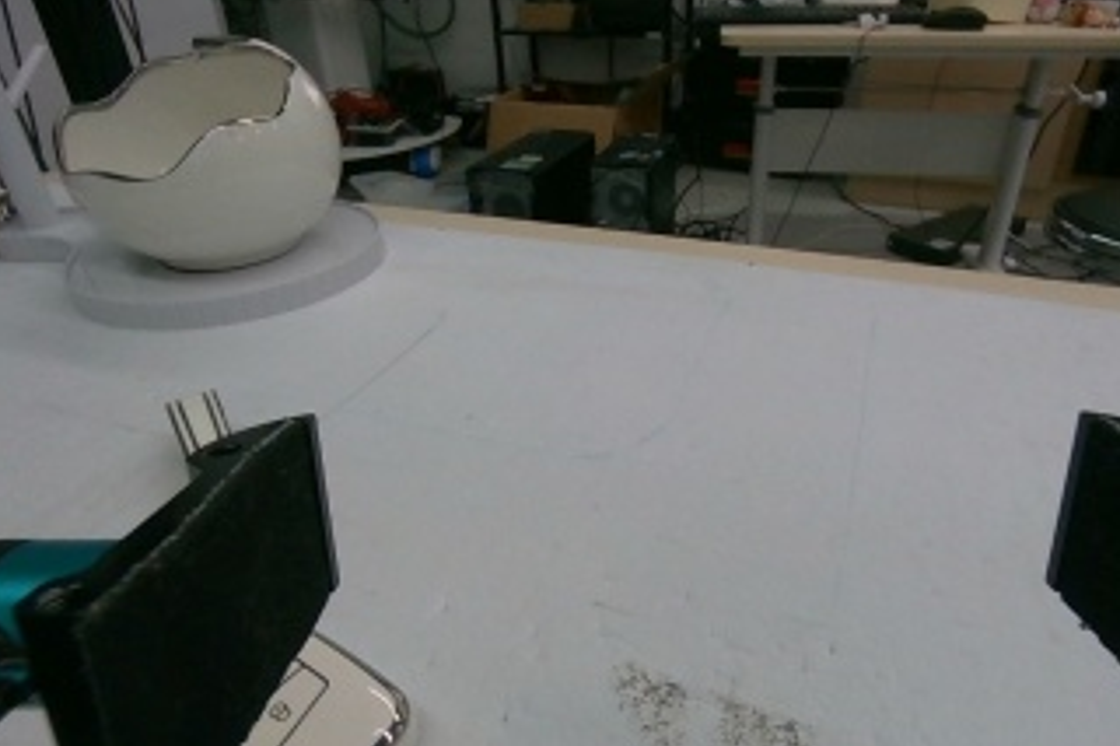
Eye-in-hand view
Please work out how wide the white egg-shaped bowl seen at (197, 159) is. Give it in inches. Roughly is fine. 5 inches
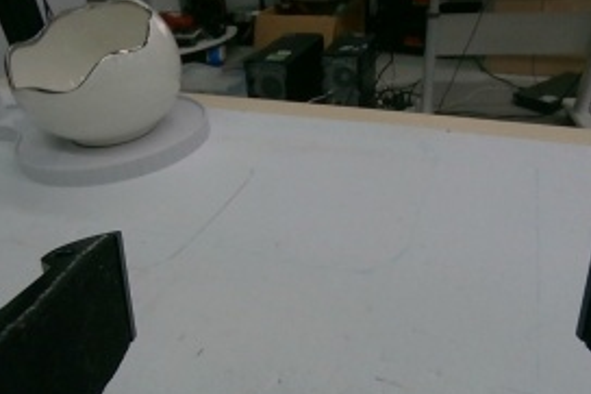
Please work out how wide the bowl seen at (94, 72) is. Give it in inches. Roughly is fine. 5 inches
